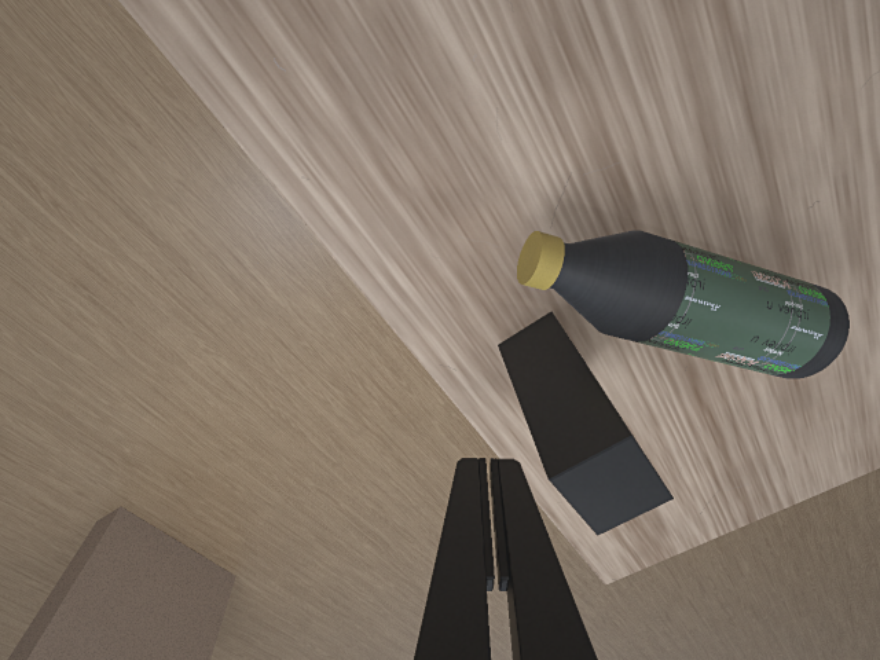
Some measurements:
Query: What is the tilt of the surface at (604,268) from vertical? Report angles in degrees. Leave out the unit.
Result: 51
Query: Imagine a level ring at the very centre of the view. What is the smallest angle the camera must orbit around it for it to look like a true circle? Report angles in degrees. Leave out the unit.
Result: 31
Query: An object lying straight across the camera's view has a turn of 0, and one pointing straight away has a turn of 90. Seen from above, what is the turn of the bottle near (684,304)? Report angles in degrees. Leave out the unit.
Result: 17
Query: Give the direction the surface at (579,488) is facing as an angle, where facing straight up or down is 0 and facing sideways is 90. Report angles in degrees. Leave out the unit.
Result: 0
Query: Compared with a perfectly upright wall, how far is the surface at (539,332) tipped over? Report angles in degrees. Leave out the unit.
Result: 0
